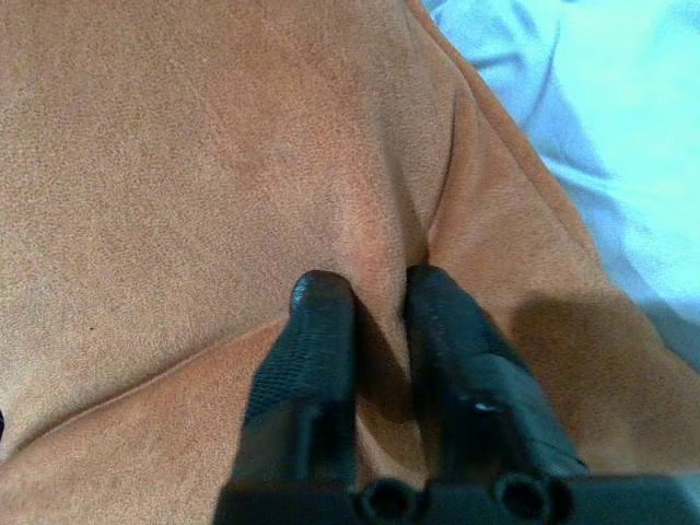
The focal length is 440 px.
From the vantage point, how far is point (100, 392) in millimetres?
120

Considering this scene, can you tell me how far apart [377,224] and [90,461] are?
4.17 inches

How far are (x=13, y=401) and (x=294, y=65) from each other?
119 mm

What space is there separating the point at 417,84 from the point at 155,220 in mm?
66

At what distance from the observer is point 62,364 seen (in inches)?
4.60

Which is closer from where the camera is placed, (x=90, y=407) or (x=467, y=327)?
(x=467, y=327)

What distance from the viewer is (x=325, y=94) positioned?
8.7 cm

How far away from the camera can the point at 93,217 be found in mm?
101

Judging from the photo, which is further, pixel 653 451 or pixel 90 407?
pixel 90 407

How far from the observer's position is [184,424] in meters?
0.116

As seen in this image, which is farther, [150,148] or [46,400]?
[46,400]

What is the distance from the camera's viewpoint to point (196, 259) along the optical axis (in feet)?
0.333

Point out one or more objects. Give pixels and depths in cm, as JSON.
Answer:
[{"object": "pillow", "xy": [376, 251], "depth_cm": 8.9}]

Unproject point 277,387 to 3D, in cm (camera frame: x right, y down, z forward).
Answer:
(-1.1, 1.8, 6.3)

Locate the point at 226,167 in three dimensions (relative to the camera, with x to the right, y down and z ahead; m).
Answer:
(-0.027, -0.020, 0.094)

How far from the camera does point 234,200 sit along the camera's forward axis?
9.6 centimetres

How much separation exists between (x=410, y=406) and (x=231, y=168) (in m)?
0.061

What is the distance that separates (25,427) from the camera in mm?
124
